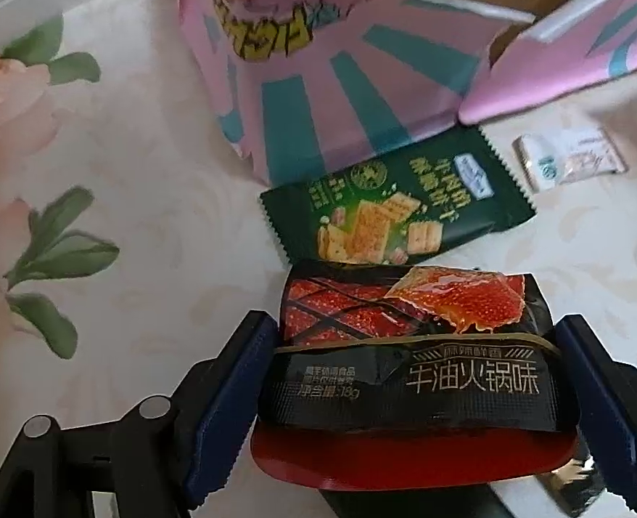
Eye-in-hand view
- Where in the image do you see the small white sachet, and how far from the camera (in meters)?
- 568,158, 0.189 m
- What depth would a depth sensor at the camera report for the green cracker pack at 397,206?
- Somewhere near 0.178 m.
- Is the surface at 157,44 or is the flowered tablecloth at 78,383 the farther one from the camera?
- The surface at 157,44 sits farther back.
